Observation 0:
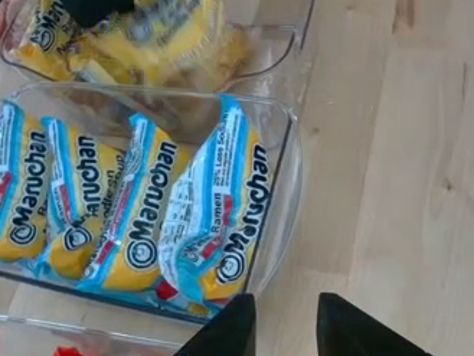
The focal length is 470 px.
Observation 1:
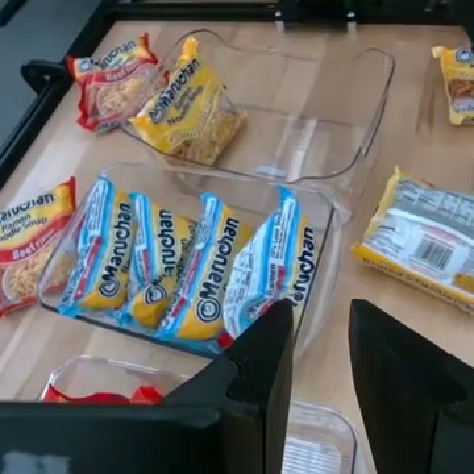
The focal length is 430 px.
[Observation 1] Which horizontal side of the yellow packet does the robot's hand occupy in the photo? Left
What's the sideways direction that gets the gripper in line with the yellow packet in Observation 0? Left
